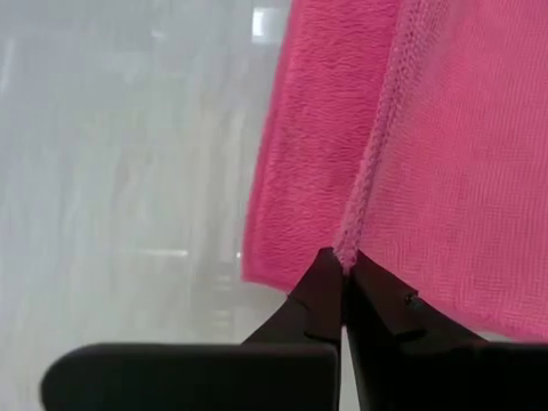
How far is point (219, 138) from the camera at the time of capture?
0.604 feet

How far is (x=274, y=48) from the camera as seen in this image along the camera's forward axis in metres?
0.186

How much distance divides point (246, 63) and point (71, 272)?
131mm

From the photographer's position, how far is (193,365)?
0.036 metres

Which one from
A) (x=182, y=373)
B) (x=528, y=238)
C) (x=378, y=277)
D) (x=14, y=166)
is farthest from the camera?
(x=14, y=166)

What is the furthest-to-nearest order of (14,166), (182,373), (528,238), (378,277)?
1. (14,166)
2. (528,238)
3. (378,277)
4. (182,373)

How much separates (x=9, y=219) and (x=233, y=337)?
121 mm

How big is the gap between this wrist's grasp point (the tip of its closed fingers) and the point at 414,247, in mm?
64

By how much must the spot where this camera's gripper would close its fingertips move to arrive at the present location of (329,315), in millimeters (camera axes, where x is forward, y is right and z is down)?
(-41, -10, 0)

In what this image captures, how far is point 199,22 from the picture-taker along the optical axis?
0.190 meters

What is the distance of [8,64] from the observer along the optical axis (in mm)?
194

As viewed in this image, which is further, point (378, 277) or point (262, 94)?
point (262, 94)

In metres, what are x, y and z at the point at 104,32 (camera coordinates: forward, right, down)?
(0.193, -0.084, -0.087)

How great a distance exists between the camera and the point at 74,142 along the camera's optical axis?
18.8 centimetres

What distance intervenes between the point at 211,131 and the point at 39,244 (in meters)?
0.098

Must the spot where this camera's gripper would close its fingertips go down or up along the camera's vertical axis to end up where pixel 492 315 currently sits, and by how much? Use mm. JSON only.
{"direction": "down", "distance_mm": 29}

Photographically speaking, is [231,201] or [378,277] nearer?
[378,277]

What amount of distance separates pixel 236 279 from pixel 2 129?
136mm

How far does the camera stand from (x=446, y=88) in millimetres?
160

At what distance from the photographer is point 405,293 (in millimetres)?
74

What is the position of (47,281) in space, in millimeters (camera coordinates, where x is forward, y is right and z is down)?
(183, -106, 36)

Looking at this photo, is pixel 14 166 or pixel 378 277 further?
pixel 14 166

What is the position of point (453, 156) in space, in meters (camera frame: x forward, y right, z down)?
(0.159, 0.081, -0.022)

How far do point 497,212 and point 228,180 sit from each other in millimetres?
124

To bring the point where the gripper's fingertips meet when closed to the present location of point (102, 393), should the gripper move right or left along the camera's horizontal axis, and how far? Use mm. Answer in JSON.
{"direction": "left", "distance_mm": 37}

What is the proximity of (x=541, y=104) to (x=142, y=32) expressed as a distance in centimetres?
19.5

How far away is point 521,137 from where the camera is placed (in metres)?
0.157
